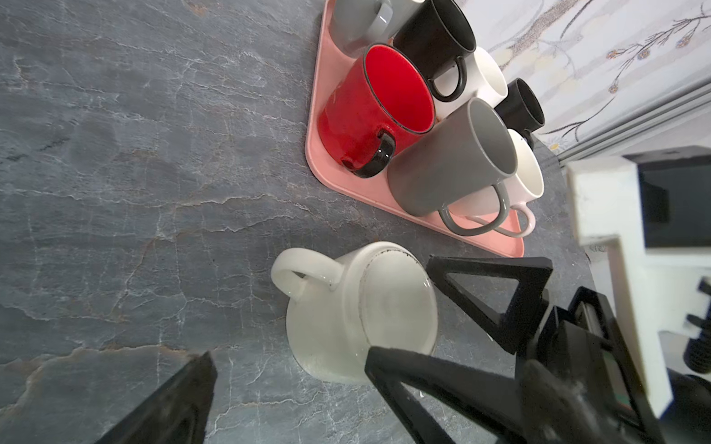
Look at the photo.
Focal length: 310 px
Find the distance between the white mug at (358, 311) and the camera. Depth: 178 millimeters.
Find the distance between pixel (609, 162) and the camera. Depth: 112 millimeters.
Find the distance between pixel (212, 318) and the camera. Depth: 207 millimeters.
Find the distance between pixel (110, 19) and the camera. Depth: 222 millimeters.
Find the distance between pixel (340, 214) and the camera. Depth: 296 millimeters.
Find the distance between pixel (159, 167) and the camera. Depth: 213 millimeters.
